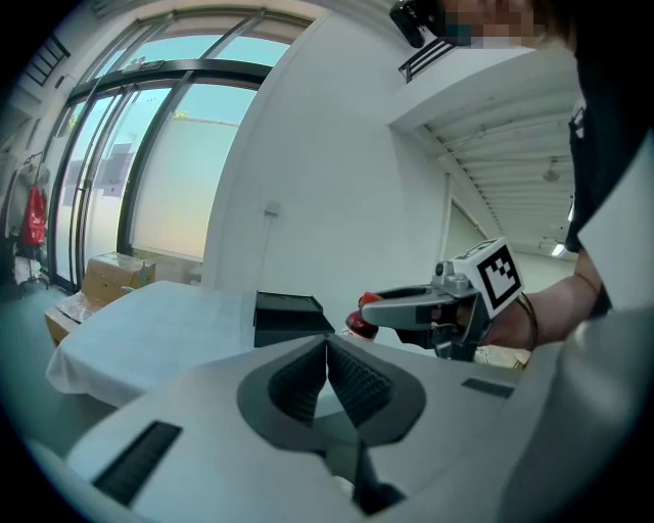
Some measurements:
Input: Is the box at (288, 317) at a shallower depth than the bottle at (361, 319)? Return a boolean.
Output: false
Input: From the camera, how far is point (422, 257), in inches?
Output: Looks like 62.3 inches.
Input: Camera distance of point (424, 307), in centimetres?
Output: Somewhere near 13.7 centimetres.
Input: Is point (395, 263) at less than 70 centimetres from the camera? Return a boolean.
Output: false
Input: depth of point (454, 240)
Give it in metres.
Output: Point (454, 240) sits about 2.142 metres away.
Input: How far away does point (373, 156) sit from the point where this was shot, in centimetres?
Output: Estimated at 117.3 centimetres.
